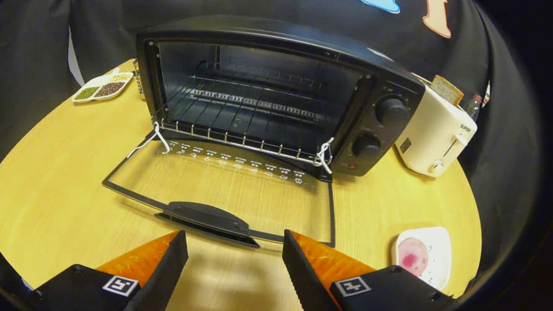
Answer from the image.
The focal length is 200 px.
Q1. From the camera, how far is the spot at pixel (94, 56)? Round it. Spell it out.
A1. Forty-seven centimetres.

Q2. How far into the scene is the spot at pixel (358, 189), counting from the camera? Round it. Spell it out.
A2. Thirty-one centimetres.

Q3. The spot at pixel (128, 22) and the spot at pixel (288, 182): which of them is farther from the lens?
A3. The spot at pixel (128, 22).

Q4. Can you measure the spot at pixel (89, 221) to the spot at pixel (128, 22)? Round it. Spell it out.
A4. Seventy-seven centimetres.

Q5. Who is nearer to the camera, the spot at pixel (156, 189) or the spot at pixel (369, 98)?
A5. The spot at pixel (369, 98).

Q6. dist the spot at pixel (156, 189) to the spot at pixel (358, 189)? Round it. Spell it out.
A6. Thirty centimetres.

